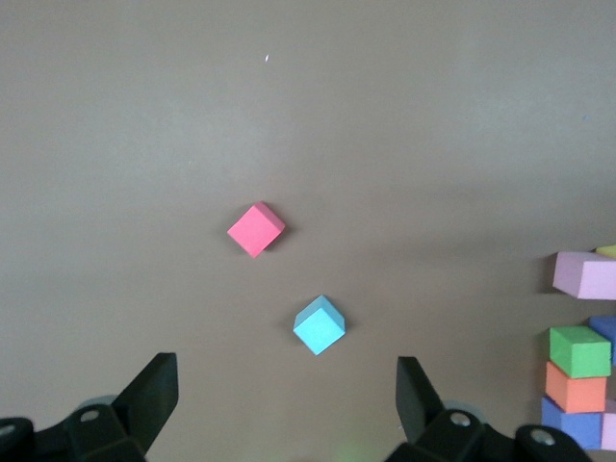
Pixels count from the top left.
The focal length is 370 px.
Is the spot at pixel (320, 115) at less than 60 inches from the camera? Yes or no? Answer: yes
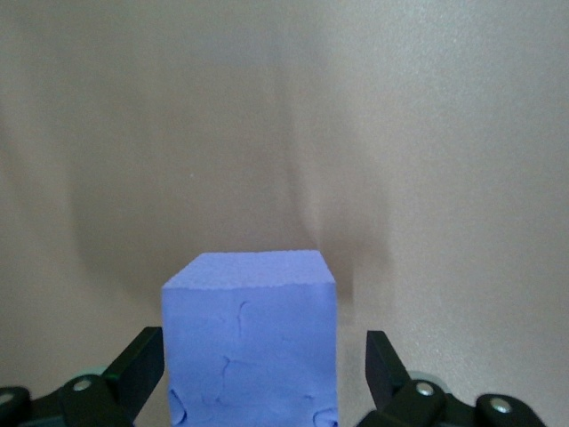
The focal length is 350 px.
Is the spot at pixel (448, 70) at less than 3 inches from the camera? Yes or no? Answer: no
